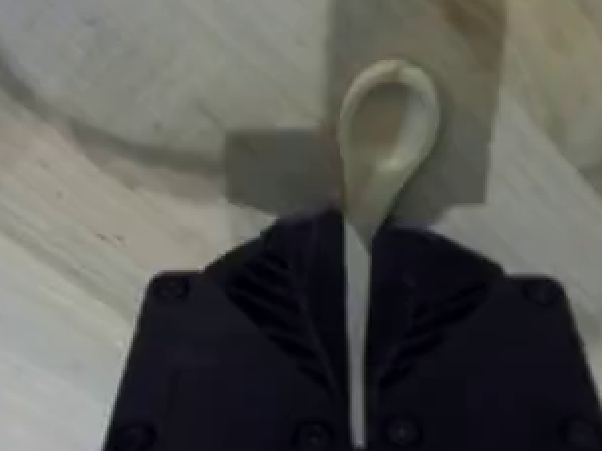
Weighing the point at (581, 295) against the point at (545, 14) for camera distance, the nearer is the point at (545, 14).
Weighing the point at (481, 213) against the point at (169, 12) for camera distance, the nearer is the point at (169, 12).
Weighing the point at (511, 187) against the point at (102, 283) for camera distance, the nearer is the point at (511, 187).
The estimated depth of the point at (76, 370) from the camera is 0.25 m.
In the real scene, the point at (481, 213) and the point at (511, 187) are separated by 0.01 m, point to point.
